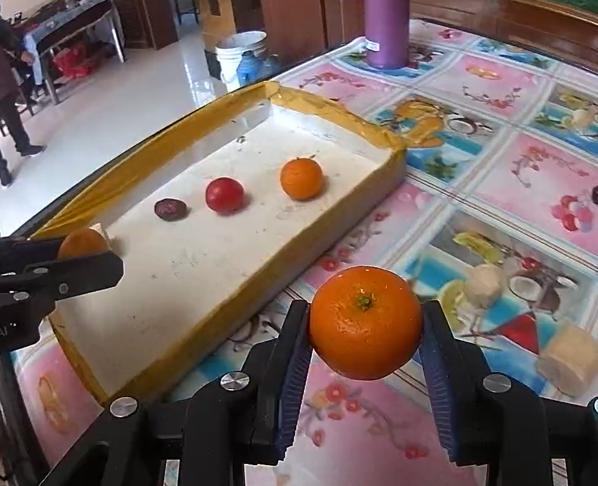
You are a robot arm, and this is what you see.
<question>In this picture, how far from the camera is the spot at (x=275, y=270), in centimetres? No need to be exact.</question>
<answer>23 centimetres</answer>
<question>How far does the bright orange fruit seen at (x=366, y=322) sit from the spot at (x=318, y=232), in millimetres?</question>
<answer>149 millimetres</answer>
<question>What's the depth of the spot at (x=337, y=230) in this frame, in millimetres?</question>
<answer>267 millimetres</answer>
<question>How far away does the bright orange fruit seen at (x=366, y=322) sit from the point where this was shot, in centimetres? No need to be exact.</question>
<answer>10 centimetres</answer>
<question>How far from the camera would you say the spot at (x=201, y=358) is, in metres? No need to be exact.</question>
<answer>0.23 metres</answer>
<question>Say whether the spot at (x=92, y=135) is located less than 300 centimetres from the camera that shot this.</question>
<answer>yes</answer>
